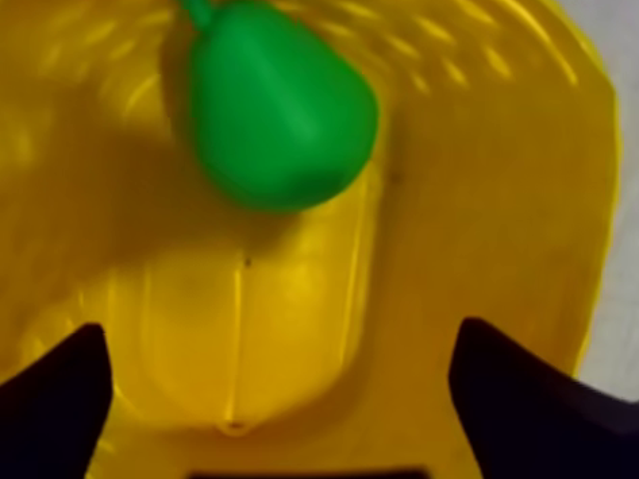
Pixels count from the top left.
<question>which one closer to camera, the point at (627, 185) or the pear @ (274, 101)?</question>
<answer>pear @ (274, 101)</answer>
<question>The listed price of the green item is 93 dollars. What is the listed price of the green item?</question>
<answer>93 dollars</answer>
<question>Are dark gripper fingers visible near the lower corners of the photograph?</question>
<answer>Yes, they are visible.</answer>
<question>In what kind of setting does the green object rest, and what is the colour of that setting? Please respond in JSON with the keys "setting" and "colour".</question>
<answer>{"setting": "inside a container", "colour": "yellow"}</answer>
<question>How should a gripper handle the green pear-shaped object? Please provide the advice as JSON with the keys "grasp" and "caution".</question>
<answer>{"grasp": "close the fingers on opposite sides of the rounded body", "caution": "use gentle, even force so that the smooth surface does not slip"}</answer>
